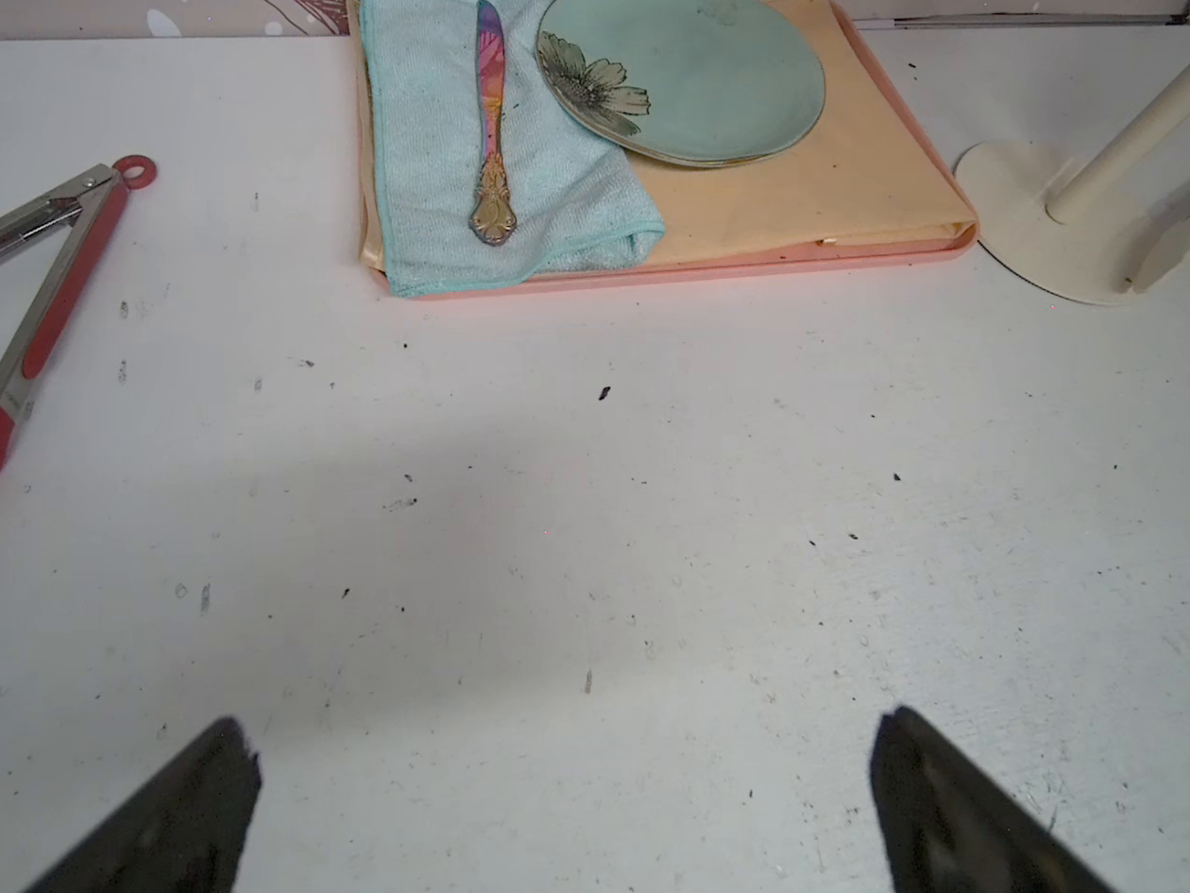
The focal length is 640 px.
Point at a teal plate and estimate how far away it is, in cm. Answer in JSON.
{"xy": [672, 62], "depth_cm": 45.3}
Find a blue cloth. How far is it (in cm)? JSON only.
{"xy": [590, 224], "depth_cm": 33.1}
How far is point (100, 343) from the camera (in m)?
0.31
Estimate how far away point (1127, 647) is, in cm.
28.9
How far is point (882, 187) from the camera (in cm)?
41.3
